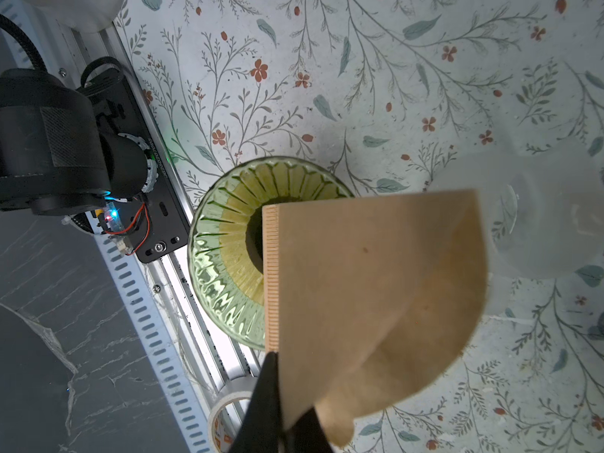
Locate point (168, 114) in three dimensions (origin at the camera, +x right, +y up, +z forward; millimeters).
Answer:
(-149, 117, 270)

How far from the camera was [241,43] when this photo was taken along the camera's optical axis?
0.257 m

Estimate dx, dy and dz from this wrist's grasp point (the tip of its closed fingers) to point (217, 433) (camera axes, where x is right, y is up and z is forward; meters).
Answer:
(-0.090, -0.177, 0.198)

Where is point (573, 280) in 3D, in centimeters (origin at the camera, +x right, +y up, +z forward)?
(26.6, -4.9, 27.5)

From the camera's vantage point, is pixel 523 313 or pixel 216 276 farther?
pixel 523 313

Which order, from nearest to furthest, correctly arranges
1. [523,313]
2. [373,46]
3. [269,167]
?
[269,167], [373,46], [523,313]

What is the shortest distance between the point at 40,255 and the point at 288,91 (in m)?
0.358

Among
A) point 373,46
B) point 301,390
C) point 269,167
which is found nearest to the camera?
point 301,390

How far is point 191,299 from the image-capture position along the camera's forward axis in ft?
0.990

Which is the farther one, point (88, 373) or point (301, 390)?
point (88, 373)

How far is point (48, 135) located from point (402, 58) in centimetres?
29.6

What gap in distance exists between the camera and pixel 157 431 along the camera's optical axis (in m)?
0.318

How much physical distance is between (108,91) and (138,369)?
12.23 inches

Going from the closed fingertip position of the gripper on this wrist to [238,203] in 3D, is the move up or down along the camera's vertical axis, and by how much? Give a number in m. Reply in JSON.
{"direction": "up", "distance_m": 0.061}

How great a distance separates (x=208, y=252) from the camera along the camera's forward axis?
5.55 inches

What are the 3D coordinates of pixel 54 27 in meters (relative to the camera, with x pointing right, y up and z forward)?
(-0.282, 0.213, 0.262)

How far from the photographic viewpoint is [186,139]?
0.892ft

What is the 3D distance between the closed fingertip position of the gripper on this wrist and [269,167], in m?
0.087

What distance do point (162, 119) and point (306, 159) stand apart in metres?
0.166

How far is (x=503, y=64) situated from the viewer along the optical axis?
25.2 cm

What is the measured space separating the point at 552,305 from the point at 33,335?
60.6 centimetres

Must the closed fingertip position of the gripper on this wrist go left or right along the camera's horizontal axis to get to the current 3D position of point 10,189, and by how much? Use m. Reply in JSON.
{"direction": "left", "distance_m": 0.163}

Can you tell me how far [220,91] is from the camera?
0.866 feet

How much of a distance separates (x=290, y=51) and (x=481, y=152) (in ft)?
0.694

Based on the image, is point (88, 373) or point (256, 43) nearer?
point (256, 43)

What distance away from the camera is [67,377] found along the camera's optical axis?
12.33 inches

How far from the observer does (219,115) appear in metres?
0.267
